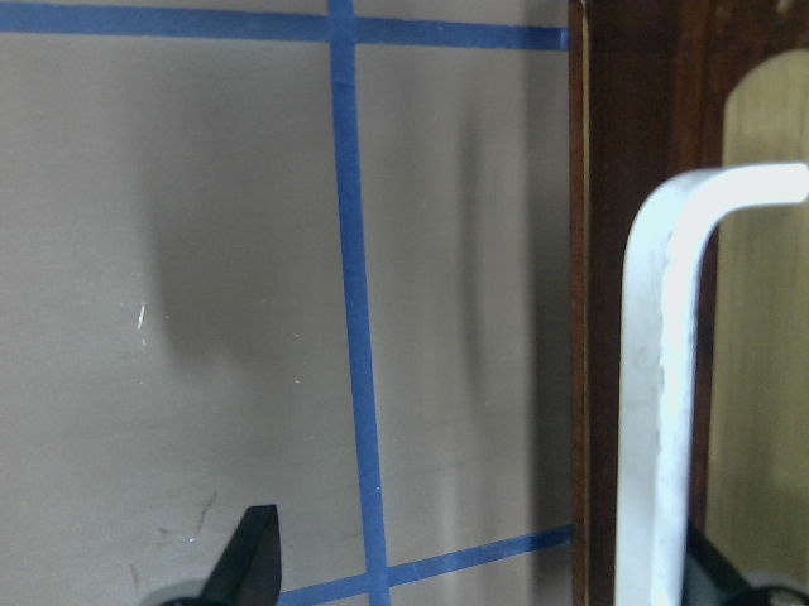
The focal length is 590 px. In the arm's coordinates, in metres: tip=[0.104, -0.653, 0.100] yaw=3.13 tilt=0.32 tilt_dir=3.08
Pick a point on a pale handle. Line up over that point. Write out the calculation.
Pale handle: pixel (657, 379)
Spot straight below the gripper: (363, 407)
Error right in the image ≈ 0.040 m
Error up in the image ≈ 0.041 m
Image right, in the arm's axes = (cos(yaw), sin(yaw)) = (cos(3.13), sin(3.13)) = (-1.000, 0.012)
Image up, in the arm's axes = (-sin(yaw), cos(yaw)) = (-0.012, -1.000)
Move = error right · image right + error up · image up = 0.040 · (-1.000, 0.012) + 0.041 · (-0.012, -1.000) = (-0.040, -0.041) m
Goal = tip + move = (0.104, -0.653) + (-0.040, -0.041) = (0.064, -0.694) m
Length of the move = √((-0.040)² + (-0.041)²) = 0.057 m
Lined up already (within 0.02 m)? 0.057 ≥ 0.02, so no
